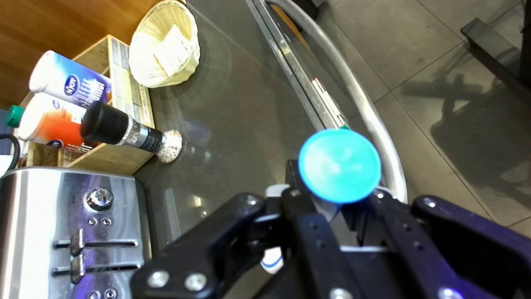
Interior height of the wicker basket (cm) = 4.2
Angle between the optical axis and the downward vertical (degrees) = 40
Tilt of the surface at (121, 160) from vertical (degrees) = 0
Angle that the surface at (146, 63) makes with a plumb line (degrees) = 33
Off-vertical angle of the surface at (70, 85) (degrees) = 6
